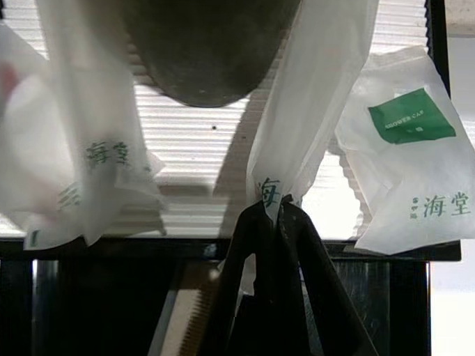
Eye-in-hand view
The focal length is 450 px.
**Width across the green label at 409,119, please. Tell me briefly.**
Something like 2.7 cm.

